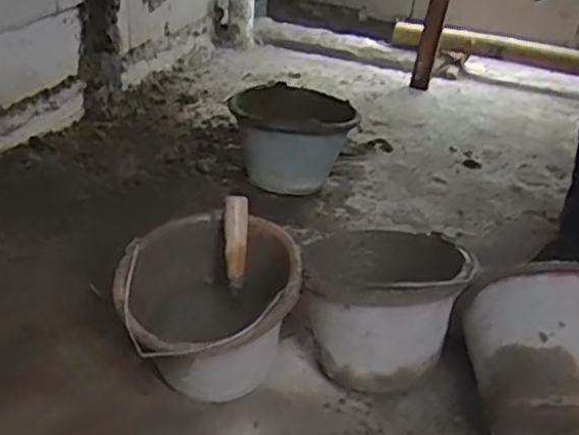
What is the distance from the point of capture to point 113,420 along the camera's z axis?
0.82 metres

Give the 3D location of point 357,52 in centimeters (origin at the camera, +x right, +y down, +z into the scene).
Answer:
(24.6, -59.9, 254.1)

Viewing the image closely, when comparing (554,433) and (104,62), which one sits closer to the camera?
(554,433)

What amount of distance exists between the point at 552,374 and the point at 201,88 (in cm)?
144.8

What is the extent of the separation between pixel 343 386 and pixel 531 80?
6.387 ft

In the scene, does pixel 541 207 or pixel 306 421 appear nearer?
pixel 306 421

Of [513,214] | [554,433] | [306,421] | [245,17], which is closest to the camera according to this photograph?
[554,433]

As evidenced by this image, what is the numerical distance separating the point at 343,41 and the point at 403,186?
1.19 metres

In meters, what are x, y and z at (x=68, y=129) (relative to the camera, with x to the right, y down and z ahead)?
(-0.526, -0.208, 1.622)

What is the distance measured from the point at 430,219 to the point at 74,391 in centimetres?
81.2

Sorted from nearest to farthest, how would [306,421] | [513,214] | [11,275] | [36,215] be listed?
[306,421], [11,275], [36,215], [513,214]

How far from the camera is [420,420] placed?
891 mm

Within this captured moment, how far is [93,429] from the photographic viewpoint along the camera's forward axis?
0.80 m

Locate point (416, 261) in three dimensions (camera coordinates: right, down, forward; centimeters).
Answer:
(18.1, 6.2, 100.0)

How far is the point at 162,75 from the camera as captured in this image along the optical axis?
2.04 meters

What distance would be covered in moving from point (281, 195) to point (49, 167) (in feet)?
1.55

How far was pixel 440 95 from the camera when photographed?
2.23m

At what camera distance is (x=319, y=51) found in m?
2.49

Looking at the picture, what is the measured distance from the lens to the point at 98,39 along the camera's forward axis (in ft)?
5.59

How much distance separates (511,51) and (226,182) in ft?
4.48

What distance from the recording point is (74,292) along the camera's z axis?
3.393 feet

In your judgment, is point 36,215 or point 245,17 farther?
point 245,17

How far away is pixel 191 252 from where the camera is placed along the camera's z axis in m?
0.94
